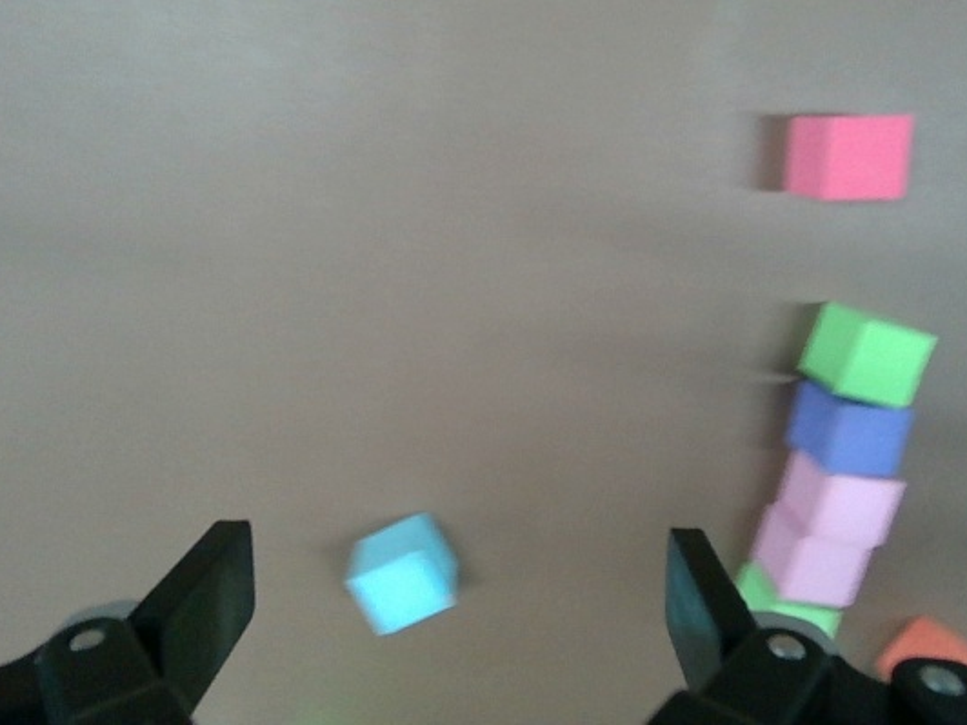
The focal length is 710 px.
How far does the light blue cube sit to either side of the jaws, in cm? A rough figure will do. 7 centimetres to the left
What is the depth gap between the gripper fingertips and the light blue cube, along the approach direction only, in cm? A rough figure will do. 38 centimetres
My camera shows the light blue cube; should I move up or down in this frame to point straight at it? down
